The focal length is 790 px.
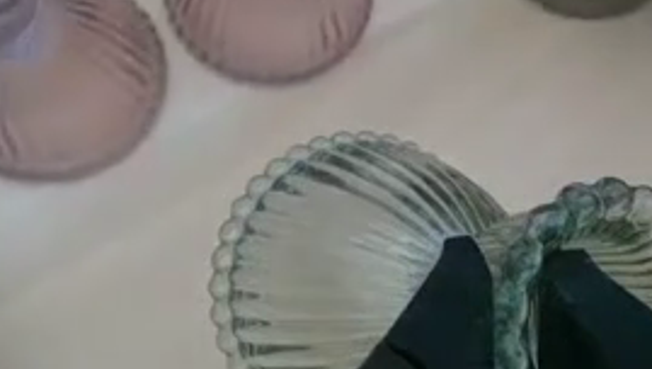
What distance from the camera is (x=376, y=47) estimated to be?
0.268m

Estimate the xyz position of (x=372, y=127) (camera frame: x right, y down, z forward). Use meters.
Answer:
(0.016, -0.019, 0.262)

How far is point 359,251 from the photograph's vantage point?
15.5 cm

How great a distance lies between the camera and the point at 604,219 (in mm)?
114

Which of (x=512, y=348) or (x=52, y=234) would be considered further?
(x=52, y=234)

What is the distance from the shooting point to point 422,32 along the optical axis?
269 mm

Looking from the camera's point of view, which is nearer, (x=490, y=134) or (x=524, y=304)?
(x=524, y=304)

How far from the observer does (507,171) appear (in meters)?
0.263

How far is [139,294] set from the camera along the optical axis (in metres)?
0.249

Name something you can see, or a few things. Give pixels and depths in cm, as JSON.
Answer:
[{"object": "raised shelf", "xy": [452, 105], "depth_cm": 26.5}, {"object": "olive-green holder", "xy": [376, 260], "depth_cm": 15.3}]

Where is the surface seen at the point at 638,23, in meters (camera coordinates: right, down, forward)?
(0.116, -0.060, 0.275)

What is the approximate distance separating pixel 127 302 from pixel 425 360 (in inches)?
7.43

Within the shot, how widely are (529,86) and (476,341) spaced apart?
0.206 meters

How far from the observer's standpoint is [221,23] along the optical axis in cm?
24.3

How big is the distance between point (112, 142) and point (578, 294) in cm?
18.6

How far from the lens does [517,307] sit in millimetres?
99
